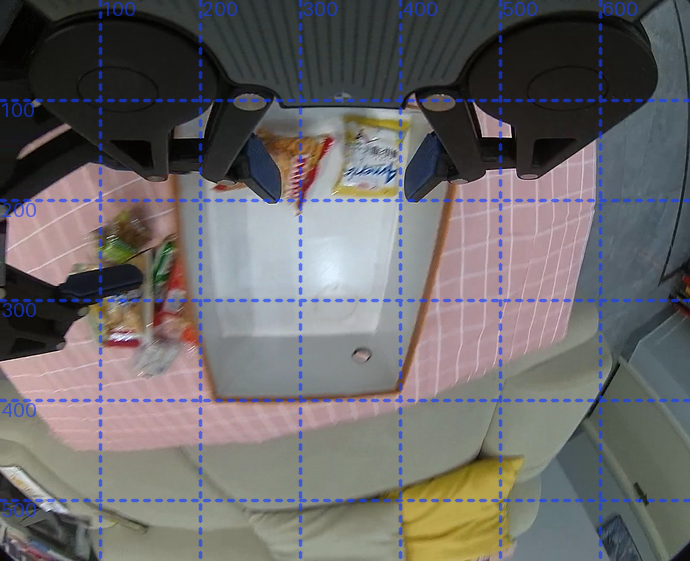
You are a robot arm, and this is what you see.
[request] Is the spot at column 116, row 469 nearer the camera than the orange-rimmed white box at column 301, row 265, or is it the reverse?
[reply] The orange-rimmed white box at column 301, row 265
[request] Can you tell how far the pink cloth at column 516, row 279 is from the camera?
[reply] Approx. 438 millimetres
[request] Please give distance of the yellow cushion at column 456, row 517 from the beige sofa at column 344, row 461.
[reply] Approx. 445 millimetres
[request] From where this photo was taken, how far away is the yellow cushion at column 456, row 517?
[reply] Approx. 687 millimetres
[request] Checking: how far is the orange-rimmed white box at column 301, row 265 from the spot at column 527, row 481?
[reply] Approx. 1141 millimetres
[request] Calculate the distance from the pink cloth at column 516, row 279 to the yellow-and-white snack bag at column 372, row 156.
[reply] Approx. 295 millimetres
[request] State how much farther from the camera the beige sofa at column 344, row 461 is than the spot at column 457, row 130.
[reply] Approx. 545 millimetres
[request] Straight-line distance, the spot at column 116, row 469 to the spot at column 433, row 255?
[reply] Approx. 922 millimetres
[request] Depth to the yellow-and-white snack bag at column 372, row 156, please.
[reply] Approx. 312 millimetres
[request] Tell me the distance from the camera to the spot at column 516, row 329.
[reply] Approx. 501 millimetres
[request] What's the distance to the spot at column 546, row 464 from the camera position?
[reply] Approx. 795 millimetres
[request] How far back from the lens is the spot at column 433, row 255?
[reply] Approx. 272 millimetres
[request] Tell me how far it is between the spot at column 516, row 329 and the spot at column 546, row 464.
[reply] Approx. 748 millimetres
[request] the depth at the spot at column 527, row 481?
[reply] Approx. 836 millimetres
